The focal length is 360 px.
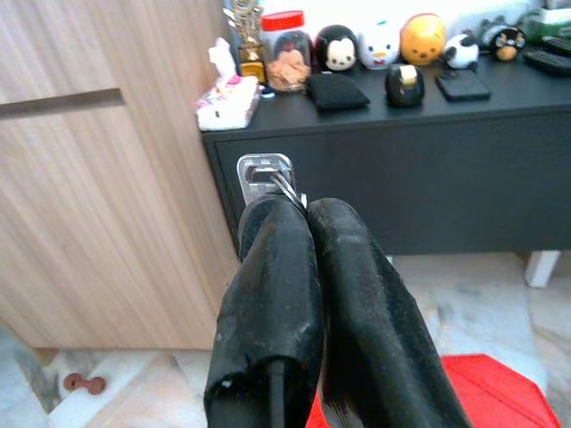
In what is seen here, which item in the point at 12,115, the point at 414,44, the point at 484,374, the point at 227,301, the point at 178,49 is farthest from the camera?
the point at 414,44

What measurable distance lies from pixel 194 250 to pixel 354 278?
2.056ft

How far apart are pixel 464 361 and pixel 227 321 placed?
1.343 ft

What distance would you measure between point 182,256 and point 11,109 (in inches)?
13.59

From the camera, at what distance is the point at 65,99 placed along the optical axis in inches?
19.71

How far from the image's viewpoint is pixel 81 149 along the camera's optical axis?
0.546 meters

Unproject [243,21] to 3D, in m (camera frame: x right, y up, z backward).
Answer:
(-0.102, 0.435, -0.840)

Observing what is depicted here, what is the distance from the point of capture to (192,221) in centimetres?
65.3

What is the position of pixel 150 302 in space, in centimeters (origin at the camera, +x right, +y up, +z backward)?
(-29.1, -20.5, -76.1)

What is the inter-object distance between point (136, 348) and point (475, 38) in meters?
1.075

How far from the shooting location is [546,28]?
0.840 metres

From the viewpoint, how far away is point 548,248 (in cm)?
77.6

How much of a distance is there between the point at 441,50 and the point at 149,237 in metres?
0.769

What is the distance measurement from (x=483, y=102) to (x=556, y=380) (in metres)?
0.625

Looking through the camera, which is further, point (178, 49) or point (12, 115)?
point (178, 49)

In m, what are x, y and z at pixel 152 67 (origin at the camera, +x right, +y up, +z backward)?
(-0.203, 0.211, -0.539)

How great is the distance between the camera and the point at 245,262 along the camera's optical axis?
6.6 centimetres

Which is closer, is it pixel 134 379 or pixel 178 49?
pixel 178 49

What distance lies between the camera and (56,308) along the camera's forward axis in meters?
0.811

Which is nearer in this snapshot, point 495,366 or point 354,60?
point 495,366

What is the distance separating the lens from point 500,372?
37.0 centimetres

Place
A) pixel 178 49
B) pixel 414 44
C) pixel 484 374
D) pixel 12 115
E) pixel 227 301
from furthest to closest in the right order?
1. pixel 414 44
2. pixel 178 49
3. pixel 12 115
4. pixel 484 374
5. pixel 227 301

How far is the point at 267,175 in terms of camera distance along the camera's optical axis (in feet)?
0.369
